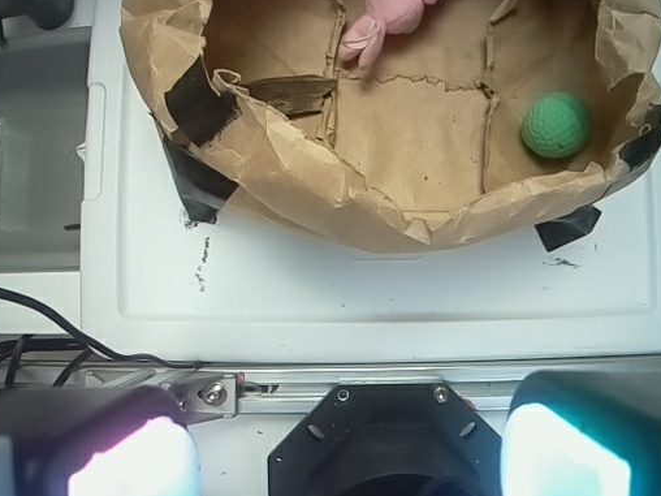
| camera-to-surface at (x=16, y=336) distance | 11.5 inches. |
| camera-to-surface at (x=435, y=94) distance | 11.4 inches. |
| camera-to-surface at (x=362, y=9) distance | 11.4 inches. |
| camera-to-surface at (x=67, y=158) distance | 12.0 inches. |
